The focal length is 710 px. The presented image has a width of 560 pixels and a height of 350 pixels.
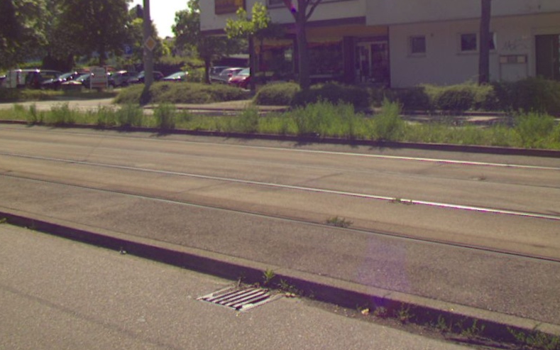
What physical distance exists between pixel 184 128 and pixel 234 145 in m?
2.73

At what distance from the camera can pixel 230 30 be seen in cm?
3957

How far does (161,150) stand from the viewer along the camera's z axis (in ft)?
45.8

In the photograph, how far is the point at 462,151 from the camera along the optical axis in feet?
38.0

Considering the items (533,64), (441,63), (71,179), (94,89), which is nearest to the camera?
(71,179)

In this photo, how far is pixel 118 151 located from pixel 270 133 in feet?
10.0

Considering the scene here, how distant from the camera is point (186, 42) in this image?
66.6 metres

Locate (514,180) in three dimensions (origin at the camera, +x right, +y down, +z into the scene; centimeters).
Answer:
(296, 6, 897)

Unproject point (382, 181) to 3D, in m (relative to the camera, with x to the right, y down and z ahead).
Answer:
(1.33, 0.07, 9.25)

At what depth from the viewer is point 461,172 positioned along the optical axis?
31.6 feet

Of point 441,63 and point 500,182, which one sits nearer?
point 500,182

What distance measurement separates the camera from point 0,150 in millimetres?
15120

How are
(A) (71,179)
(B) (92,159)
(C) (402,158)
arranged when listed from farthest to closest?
(B) (92,159) > (C) (402,158) > (A) (71,179)

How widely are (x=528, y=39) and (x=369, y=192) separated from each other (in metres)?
24.3

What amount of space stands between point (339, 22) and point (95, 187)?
2633cm

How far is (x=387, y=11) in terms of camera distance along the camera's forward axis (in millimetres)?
32276

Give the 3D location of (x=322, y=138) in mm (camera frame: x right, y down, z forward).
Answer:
(818, -691, 13558)

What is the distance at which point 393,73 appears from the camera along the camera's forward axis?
34772mm

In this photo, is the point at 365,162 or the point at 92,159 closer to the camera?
the point at 365,162

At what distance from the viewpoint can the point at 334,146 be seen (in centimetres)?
1328

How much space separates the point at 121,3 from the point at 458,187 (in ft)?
139

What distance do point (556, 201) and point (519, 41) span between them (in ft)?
81.0

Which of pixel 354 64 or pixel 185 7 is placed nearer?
pixel 354 64
